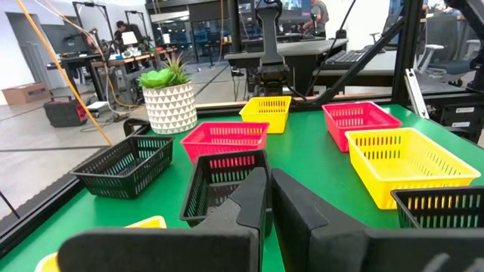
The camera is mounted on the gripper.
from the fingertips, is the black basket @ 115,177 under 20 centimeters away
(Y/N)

N

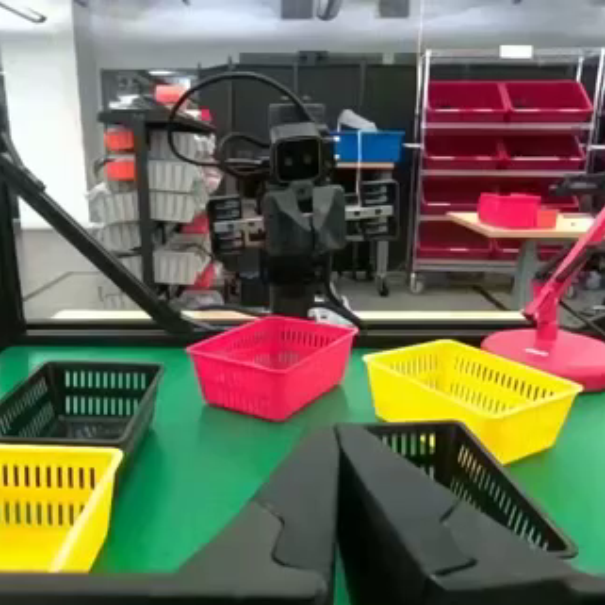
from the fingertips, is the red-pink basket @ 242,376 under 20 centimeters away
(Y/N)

N

